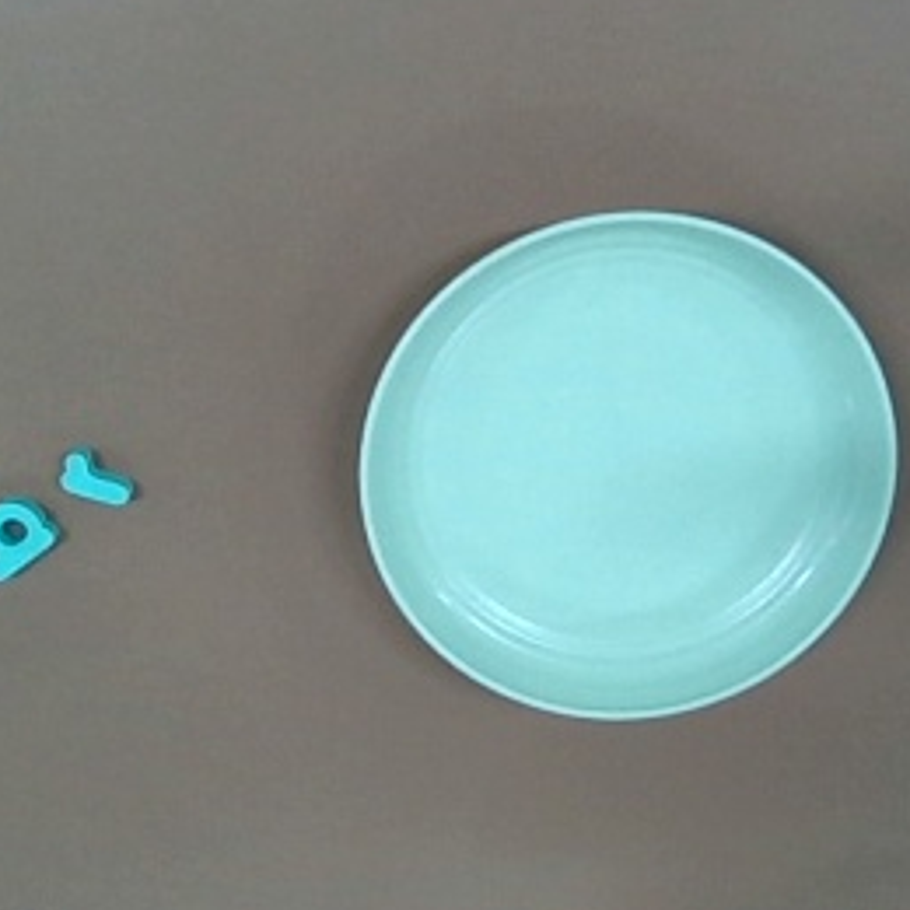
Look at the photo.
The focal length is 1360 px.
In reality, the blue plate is 0.197 metres wide.
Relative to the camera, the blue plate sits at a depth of 0.518 metres.
